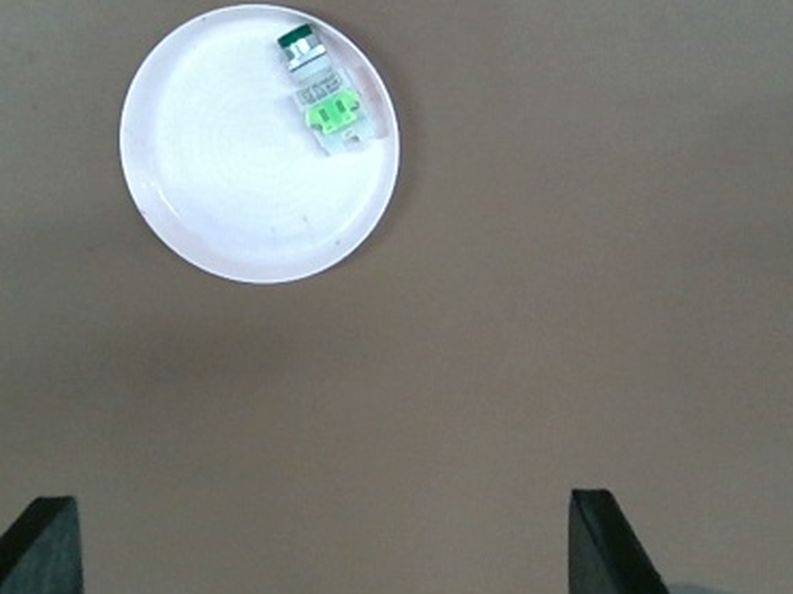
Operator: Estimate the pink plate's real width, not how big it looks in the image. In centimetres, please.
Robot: 18.6 cm
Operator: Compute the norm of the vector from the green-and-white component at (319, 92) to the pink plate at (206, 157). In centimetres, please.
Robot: 9.5 cm
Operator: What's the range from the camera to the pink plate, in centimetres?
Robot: 56.1 cm
